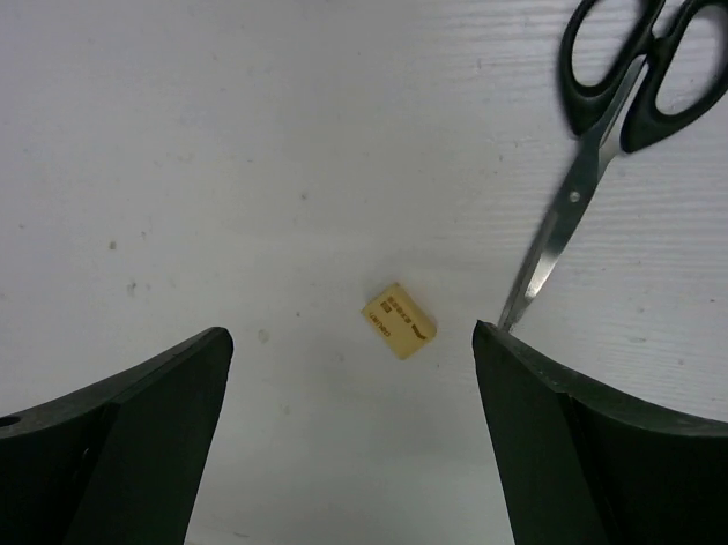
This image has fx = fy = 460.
pixel (400, 491) depth (from camera) (mm)	257
pixel (169, 432) distance from pixel (678, 328) (mm)	206
depth of pixel (483, 470) (mm)	240
depth of pixel (169, 432) (mm)	103
pixel (484, 256) camera distance (mm)	213
depth of pixel (678, 328) (mm)	198
measured depth of pixel (227, 476) (mm)	290
